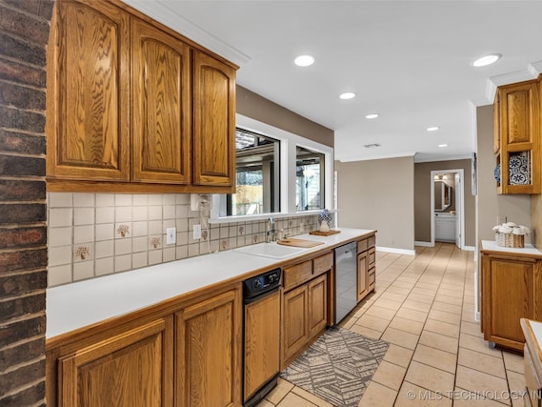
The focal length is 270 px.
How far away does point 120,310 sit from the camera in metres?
1.15

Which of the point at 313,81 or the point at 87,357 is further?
the point at 313,81

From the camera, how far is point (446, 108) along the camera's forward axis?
3191mm

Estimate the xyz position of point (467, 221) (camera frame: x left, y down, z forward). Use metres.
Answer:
(-4.93, 0.46, 6.77)

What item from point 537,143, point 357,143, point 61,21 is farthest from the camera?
point 357,143

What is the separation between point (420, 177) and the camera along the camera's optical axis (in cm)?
738

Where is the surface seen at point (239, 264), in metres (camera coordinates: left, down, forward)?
(0.22, 0.42, 1.90)

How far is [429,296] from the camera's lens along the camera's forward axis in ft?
12.1

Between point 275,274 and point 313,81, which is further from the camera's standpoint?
point 313,81

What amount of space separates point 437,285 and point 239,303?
377 centimetres

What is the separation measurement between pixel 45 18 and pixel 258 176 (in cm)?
241

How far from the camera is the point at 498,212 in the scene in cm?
280

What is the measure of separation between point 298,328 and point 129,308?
58.1 inches

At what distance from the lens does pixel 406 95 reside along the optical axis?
9.21 feet

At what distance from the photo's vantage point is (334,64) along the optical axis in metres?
2.16

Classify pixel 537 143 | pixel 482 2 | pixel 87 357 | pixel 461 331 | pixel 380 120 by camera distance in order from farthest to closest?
pixel 380 120 > pixel 461 331 > pixel 537 143 > pixel 482 2 > pixel 87 357

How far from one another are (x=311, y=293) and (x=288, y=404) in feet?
2.71

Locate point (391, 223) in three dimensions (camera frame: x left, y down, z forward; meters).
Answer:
(-2.91, 0.48, 6.52)

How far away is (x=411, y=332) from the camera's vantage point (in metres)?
2.73

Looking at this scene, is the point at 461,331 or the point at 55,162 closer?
the point at 55,162

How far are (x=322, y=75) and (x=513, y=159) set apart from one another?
6.33 ft

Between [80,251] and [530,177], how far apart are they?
3471mm

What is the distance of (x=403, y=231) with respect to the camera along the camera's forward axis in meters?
6.36
